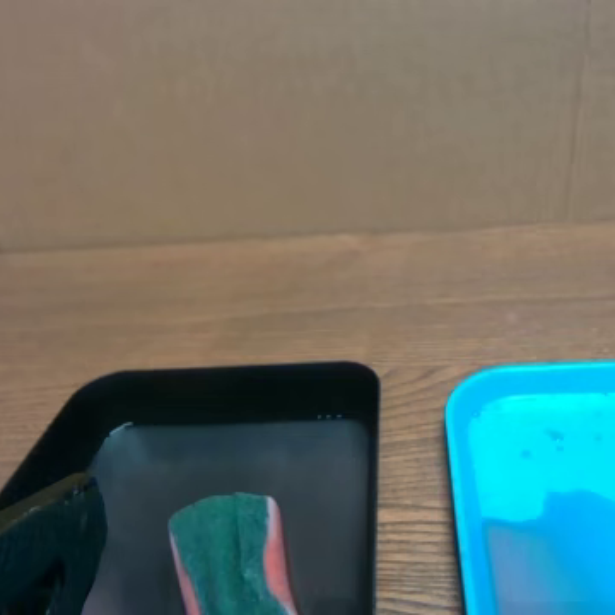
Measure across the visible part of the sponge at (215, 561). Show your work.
True size ≈ 4.8 cm
Endpoints: (174, 568), (282, 550)
Size in pixels = √((282 - 174)² + (568 - 550)²) = 109 px
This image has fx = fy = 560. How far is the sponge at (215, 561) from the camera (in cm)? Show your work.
Distance from the camera = focal length × true size / size in pixels = 560 × 4.8 / 109 = 24.7 cm
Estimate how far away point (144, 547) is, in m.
0.28
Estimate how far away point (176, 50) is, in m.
0.55
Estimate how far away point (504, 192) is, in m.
0.59
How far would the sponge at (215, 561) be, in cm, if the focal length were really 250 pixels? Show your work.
Distance from the camera = focal length × true size / size in pixels = 250 × 4.8 / 109 = 11.0 cm
